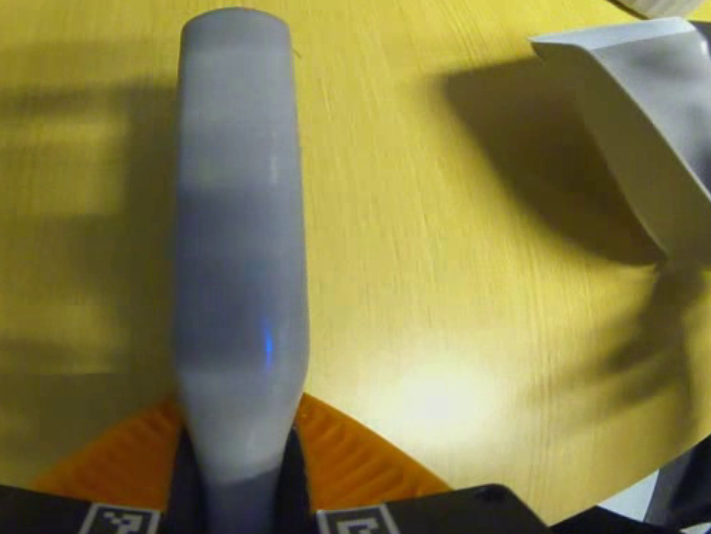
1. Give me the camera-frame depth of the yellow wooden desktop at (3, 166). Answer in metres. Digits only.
0.16
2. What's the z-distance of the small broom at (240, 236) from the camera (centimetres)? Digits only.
11
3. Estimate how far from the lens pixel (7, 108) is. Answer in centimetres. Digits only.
16
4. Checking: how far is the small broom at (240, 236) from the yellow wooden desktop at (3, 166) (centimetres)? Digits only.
15
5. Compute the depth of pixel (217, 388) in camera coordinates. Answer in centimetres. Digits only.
10
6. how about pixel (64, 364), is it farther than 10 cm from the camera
Yes
